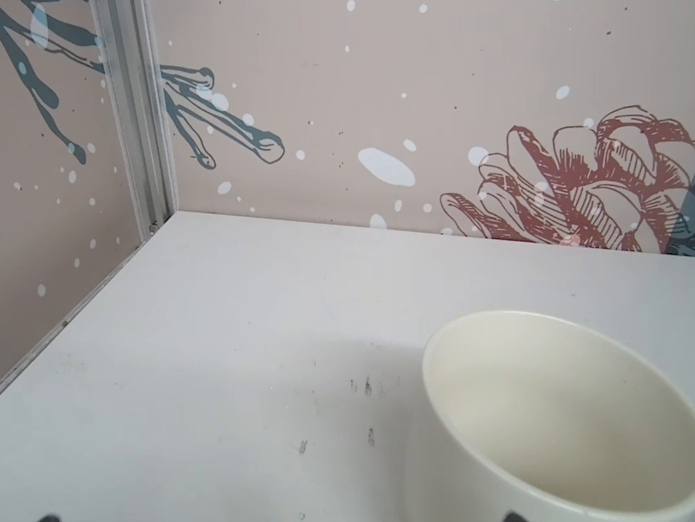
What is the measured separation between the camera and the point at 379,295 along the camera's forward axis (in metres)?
0.371

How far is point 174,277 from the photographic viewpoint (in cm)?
37.2

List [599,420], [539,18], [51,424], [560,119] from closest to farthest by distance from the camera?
[599,420]
[51,424]
[539,18]
[560,119]

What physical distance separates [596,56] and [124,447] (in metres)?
0.479

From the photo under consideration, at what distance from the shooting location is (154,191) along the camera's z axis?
0.495 metres

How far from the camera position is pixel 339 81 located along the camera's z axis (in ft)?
1.486

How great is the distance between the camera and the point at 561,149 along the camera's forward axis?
46.6cm

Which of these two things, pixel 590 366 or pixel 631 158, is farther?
pixel 631 158

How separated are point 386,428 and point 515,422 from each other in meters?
0.081

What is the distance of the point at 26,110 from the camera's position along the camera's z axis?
1.071 feet

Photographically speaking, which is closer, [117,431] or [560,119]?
[117,431]

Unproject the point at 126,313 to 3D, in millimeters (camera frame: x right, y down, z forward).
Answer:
(-180, 39, 326)

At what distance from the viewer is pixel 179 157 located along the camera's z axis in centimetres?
49.9

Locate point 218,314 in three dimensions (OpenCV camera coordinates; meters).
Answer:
(-0.105, 0.040, 0.333)

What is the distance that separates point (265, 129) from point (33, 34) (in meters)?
0.227

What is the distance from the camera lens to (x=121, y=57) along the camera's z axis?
1.385 ft

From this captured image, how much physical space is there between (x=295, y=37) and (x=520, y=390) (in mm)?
377

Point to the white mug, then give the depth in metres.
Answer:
[562,444], 0.190 metres
